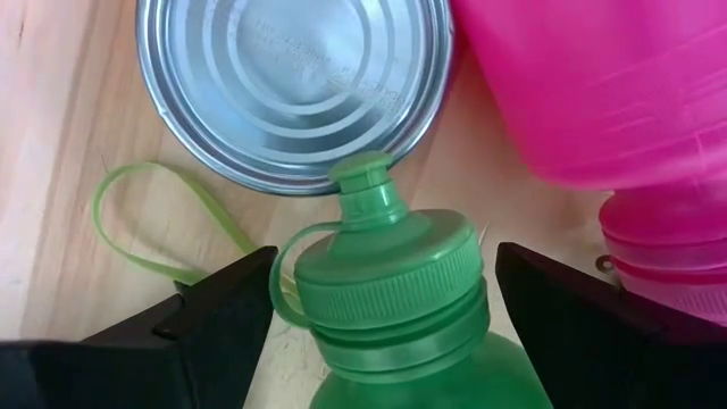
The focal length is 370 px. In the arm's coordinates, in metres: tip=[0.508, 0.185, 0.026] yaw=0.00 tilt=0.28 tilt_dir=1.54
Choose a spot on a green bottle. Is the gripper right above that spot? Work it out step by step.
Green bottle: pixel (392, 278)
Going straight down, the gripper lands at: (398, 266)
Gap right in the image ~ -0.004 m
Gap up in the image ~ 0.002 m
Image right, in the arm's axes = (cos(yaw), sin(yaw)) = (cos(0.00), sin(0.00)) = (1.000, 0.000)
Image up, in the arm's axes = (-sin(yaw), cos(yaw)) = (0.000, 1.000)
Move = gap right * image right + gap up * image up = -0.004 * (1.000, 0.000) + 0.002 * (0.000, 1.000) = (-0.004, 0.002) m
New position = tip + move = (0.508, 0.185) + (-0.004, 0.002) = (0.504, 0.187) m
Length of the move = sqrt((-0.004)**2 + 0.002**2) = 0.004 m
Lined up (within 0.02 m)? 0.004 < 0.02, so yes
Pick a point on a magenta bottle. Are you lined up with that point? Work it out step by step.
Magenta bottle: pixel (592, 92)
Going straight down, the gripper lands at: (398, 266)
Gap right in the image ~ 0.042 m
Gap up in the image ~ 0.046 m
Image right, in the arm's axes = (cos(yaw), sin(yaw)) = (cos(0.00), sin(0.00)) = (1.000, 0.000)
Image up, in the arm's axes = (-sin(yaw), cos(yaw)) = (0.000, 1.000)
Move = gap right * image right + gap up * image up = 0.042 * (1.000, 0.000) + 0.046 * (0.000, 1.000) = (0.042, 0.046) m
New position = tip + move = (0.508, 0.185) + (0.042, 0.046) = (0.550, 0.231) m
Length of the move = sqrt(0.042**2 + 0.046**2) = 0.062 m
Lined up (within 0.02 m)? 0.062 >= 0.02, so no
